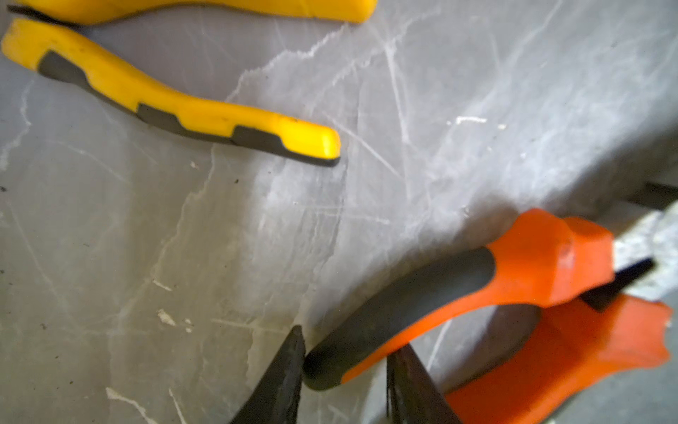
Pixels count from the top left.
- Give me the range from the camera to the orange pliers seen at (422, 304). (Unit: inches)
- around 2.7 in
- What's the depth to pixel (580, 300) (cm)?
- around 7.2 cm
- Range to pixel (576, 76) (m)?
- around 0.066 m
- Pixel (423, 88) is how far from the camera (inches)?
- around 2.9 in
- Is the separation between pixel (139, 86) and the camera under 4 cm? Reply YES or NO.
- NO
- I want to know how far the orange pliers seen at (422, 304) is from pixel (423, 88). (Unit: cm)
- around 6.1 cm
